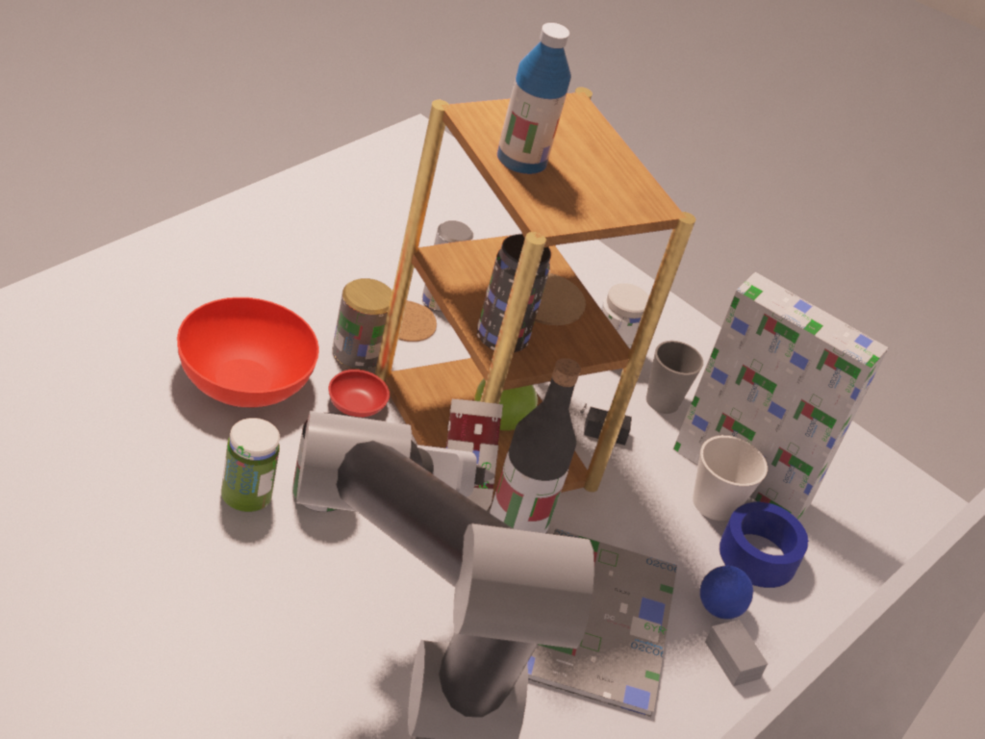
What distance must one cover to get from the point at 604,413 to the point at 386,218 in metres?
0.512

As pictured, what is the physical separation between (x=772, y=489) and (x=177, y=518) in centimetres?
78.7

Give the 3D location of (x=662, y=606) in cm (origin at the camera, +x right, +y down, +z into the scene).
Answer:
(21.1, 29.5, 196.1)

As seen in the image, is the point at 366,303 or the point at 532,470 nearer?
the point at 532,470

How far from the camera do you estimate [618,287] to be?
2.256m

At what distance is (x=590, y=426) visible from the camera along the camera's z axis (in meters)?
2.166

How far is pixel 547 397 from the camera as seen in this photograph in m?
1.834

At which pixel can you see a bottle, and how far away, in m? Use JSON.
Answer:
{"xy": [536, 103], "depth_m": 1.745}

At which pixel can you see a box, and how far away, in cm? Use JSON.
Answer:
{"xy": [781, 389], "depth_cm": 203.6}

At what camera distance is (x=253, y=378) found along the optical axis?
6.957 feet

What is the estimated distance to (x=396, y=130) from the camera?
8.633 feet

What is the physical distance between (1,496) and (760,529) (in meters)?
0.967

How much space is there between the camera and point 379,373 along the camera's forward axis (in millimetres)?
2154

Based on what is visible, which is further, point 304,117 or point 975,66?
point 975,66

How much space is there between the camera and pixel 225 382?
82.85 inches

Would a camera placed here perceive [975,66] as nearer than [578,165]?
No

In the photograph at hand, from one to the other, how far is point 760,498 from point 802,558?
137mm

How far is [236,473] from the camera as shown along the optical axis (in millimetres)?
1904

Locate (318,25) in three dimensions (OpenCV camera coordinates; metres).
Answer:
(-0.454, -0.900, 4.132)
